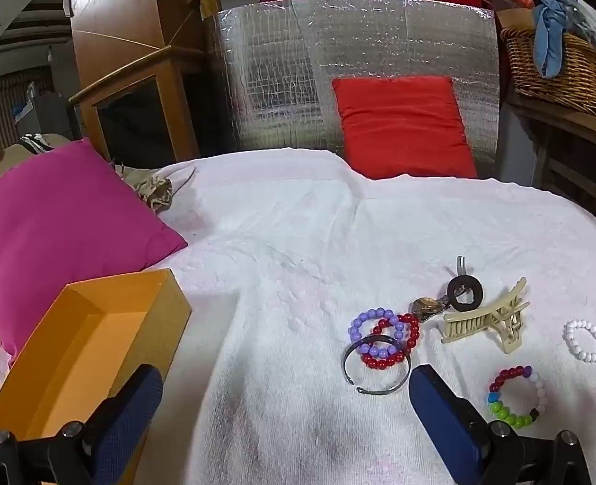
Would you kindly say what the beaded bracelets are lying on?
A white cloth

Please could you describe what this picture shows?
Two dark gripper fingers reach over a white cloth holding bracelets, a hair clip and an open box, with cushions, a wicker basket and wooden furniture around it.

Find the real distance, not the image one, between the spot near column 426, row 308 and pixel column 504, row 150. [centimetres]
101.1

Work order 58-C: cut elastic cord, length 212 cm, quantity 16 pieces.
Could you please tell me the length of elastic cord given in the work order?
The work order gives a length of 212 cm.

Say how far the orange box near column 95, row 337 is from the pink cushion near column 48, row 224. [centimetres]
20.0

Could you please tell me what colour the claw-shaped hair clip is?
The hair clip is cream or pale beige.

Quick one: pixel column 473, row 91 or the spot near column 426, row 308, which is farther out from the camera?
pixel column 473, row 91

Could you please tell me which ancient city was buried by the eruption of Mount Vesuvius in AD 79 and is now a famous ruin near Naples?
Pompeii

